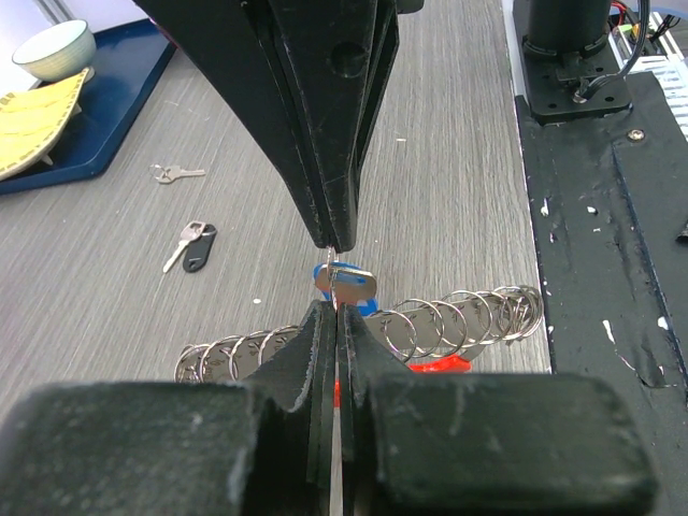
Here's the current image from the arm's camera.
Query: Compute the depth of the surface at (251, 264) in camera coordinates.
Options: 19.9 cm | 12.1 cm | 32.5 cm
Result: 32.5 cm
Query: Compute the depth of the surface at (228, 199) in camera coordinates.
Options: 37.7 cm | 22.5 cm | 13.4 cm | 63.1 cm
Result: 37.7 cm
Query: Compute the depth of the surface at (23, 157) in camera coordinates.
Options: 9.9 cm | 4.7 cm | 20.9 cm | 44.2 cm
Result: 44.2 cm
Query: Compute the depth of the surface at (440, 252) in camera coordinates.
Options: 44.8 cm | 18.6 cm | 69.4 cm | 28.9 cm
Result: 28.9 cm
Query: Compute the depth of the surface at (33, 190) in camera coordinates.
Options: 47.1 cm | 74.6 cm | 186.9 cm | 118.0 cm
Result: 47.1 cm
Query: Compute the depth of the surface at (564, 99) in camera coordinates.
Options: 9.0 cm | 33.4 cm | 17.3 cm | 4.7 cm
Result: 33.4 cm
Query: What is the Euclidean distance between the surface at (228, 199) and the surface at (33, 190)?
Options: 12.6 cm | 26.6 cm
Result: 26.6 cm
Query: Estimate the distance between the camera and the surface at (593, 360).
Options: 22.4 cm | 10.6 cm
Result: 22.4 cm
